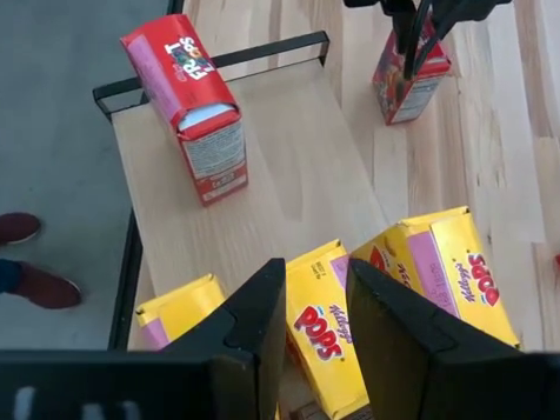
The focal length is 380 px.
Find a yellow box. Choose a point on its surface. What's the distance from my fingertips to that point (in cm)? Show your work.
Where the fingertips would meet: at (318, 275), depth ≈ 10.9 cm
Yellow box: at (178, 310), depth ≈ 17.1 cm
Forward = object depth − fingertip depth = 17.1 − 10.9 = 6.2 cm
Right of the fingertips ≈ -5.7 cm
Down from the fingertips ≈ 2.6 cm
Distance = √(forward² + right² + down²) = √(6.2² + (-5.7)² + 2.6²) = 8.8 cm
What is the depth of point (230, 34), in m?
0.536
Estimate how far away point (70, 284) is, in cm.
122.8
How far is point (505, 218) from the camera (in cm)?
47.9
